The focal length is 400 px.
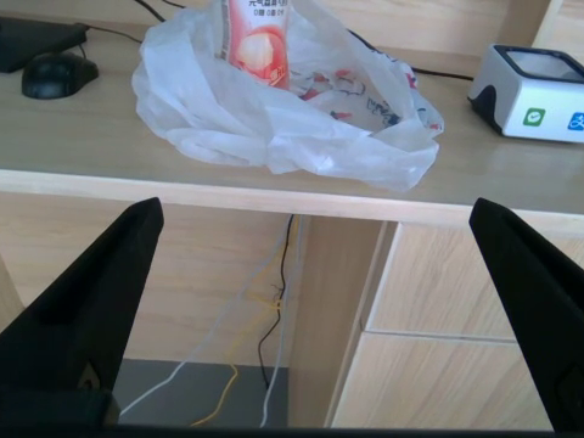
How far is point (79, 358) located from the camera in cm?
7.4

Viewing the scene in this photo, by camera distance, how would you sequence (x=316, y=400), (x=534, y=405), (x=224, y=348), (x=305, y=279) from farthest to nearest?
1. (x=224, y=348)
2. (x=305, y=279)
3. (x=316, y=400)
4. (x=534, y=405)

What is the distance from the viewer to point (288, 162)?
23.8cm

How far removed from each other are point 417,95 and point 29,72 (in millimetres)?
382

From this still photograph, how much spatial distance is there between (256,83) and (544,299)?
0.662ft

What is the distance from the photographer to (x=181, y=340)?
1.110 metres

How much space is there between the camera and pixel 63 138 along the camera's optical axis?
1.045ft

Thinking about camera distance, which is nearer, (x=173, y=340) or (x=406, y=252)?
(x=406, y=252)

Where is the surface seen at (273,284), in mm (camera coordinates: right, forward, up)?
(-46, 946, -155)

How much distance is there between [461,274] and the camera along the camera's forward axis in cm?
33.1

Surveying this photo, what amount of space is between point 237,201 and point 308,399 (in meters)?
0.505

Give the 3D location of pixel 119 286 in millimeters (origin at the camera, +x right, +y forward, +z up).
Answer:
(-41, 95, -16)

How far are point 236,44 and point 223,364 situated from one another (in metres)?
0.997

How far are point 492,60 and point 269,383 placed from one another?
3.163 ft

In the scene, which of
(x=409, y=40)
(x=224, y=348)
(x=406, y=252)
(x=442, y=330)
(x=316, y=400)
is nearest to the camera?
(x=406, y=252)

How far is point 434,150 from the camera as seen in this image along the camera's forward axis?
0.258 m

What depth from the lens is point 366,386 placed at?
1.378ft

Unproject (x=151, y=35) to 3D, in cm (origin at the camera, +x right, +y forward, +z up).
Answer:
(-12.0, 33.9, 15.5)

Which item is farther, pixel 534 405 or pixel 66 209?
pixel 66 209

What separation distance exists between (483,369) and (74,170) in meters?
0.415

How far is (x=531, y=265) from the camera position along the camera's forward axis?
0.099 m

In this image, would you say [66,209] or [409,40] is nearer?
[409,40]

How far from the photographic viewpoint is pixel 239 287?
0.973m
